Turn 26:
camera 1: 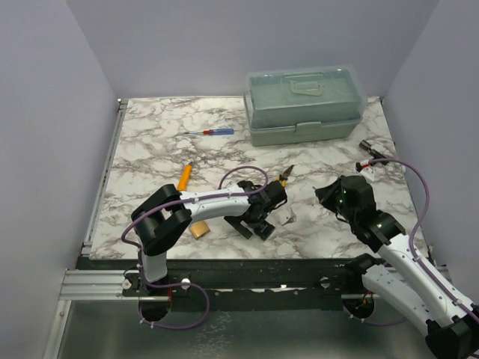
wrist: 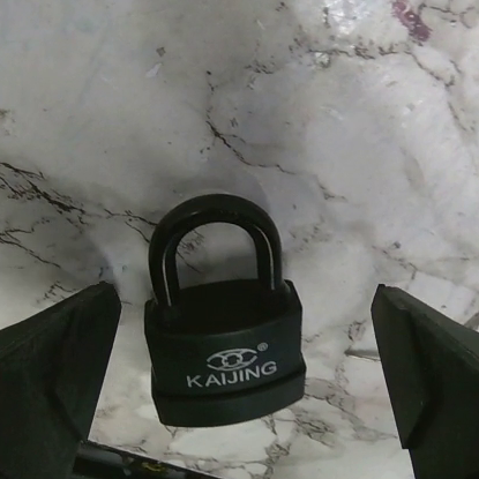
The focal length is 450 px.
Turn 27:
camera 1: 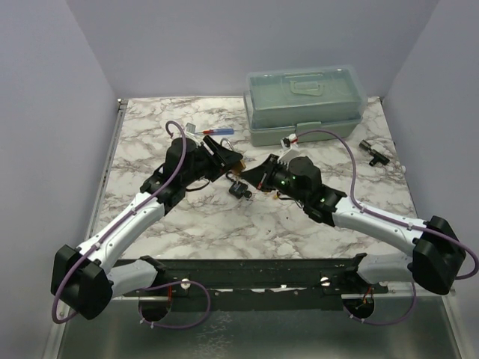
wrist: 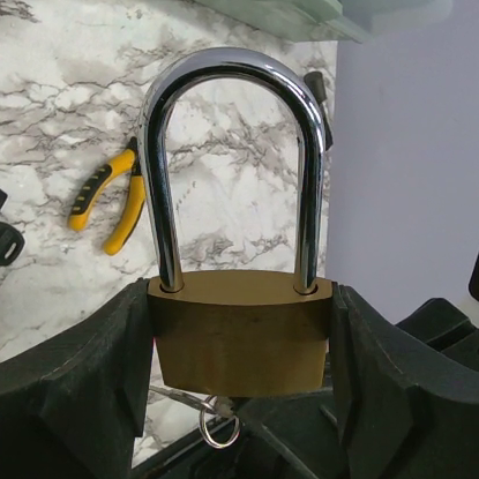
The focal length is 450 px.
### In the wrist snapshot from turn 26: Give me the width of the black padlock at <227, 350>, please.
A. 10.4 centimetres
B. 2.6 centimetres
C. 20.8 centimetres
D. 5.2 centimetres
D

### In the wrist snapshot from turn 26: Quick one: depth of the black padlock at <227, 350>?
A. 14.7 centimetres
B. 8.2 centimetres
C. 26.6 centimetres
A

